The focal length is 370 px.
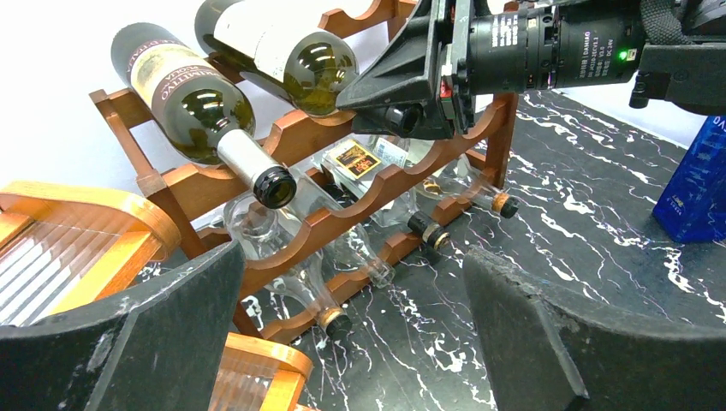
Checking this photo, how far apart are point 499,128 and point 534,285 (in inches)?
17.42

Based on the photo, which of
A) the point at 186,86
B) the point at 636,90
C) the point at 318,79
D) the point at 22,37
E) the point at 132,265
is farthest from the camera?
the point at 22,37

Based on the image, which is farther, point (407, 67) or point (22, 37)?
point (22, 37)

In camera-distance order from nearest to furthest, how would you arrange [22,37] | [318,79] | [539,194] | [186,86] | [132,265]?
[132,265]
[186,86]
[318,79]
[22,37]
[539,194]

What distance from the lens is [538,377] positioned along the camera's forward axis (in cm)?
8.8

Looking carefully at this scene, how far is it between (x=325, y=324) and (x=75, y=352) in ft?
1.113

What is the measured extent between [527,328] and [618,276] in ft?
1.472

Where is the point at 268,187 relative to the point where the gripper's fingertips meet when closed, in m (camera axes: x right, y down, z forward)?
(-0.056, -0.032, 0.097)

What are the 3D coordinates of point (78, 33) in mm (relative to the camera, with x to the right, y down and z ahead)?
(-321, -202, 422)

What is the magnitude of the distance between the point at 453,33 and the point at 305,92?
0.430 ft

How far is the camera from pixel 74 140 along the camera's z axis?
1.565 feet

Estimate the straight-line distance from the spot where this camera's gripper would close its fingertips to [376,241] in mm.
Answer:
387

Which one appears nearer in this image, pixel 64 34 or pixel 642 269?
pixel 64 34

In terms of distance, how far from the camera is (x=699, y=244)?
46.0 centimetres

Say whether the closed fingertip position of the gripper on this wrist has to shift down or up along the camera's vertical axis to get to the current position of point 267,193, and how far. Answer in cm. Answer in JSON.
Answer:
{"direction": "up", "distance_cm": 2.8}

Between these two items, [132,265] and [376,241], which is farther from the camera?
[376,241]

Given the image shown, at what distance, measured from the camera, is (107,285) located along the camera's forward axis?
0.494 ft

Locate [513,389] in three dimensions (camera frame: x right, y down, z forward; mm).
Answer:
(44, 50, 102)

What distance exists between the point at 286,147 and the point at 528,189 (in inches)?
16.66

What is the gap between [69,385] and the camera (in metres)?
0.062

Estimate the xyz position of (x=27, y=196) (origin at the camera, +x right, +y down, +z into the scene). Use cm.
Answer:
(-16.5, -0.6, 18.4)

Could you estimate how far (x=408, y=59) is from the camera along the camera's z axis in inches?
10.53

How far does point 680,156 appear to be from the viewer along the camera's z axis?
22.76 inches

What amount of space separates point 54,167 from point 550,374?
604 millimetres

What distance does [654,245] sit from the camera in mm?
467

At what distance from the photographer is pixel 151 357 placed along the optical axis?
8.5 centimetres

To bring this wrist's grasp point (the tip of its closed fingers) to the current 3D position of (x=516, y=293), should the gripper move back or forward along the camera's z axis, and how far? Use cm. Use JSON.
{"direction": "back", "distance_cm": 5.0}
